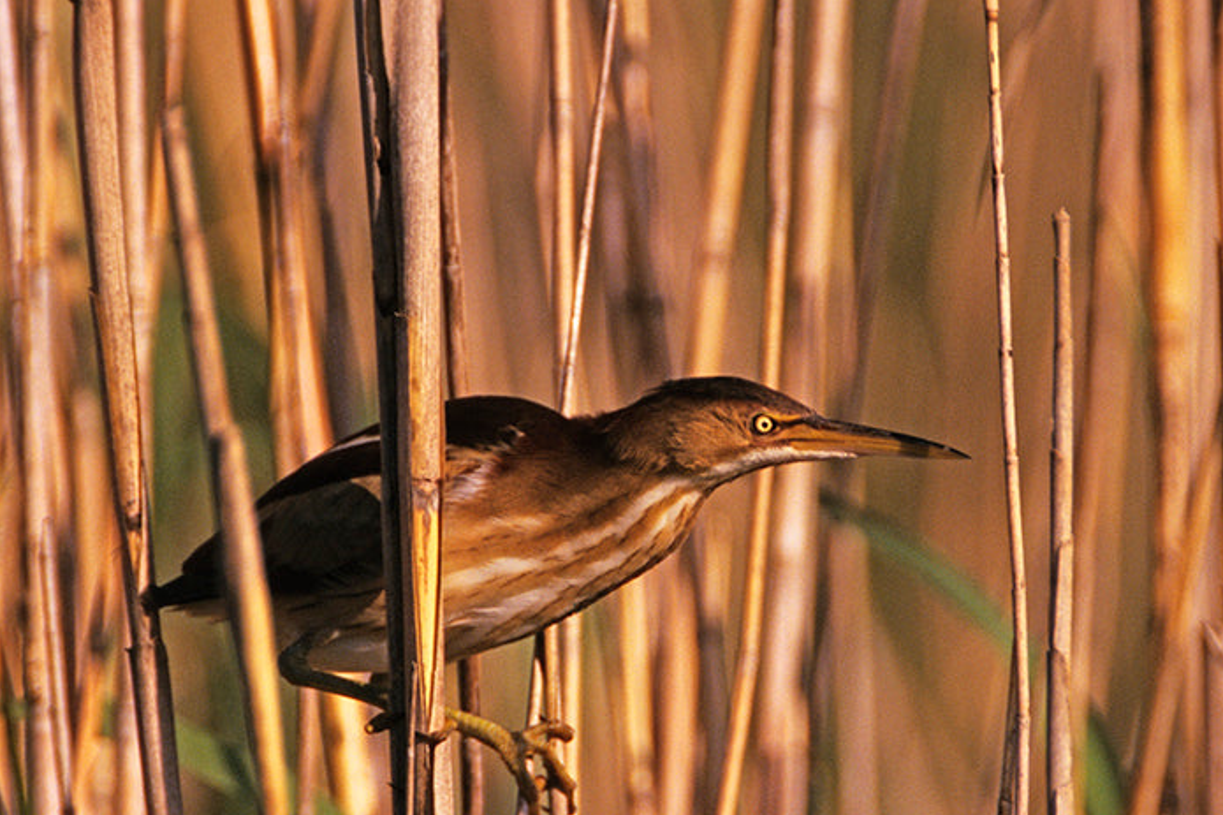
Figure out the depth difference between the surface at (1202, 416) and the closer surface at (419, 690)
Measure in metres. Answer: 0.162 m.
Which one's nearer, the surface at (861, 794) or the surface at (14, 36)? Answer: The surface at (14, 36).
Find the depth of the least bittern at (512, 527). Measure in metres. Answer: 0.801 m.
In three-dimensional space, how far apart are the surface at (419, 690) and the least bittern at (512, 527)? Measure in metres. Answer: 0.201 m.
